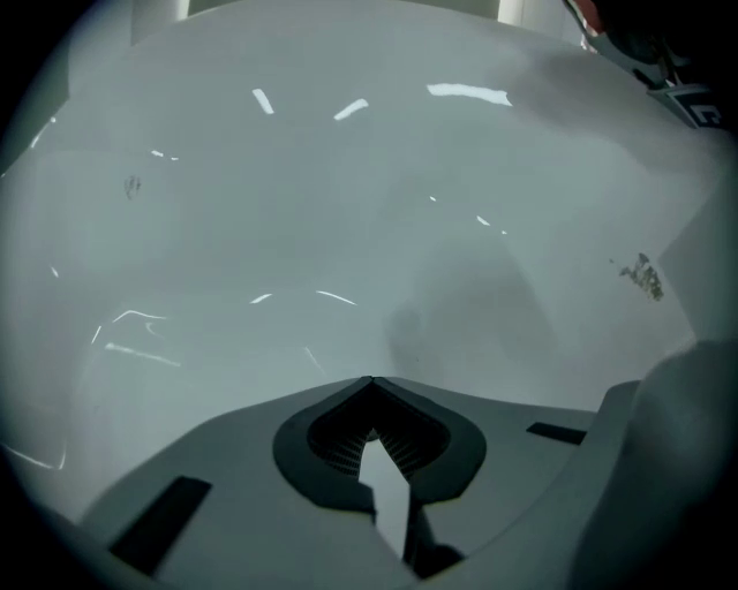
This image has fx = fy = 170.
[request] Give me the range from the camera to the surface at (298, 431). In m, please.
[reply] The estimated depth of the surface at (298, 431) from the camera is 0.053 m.
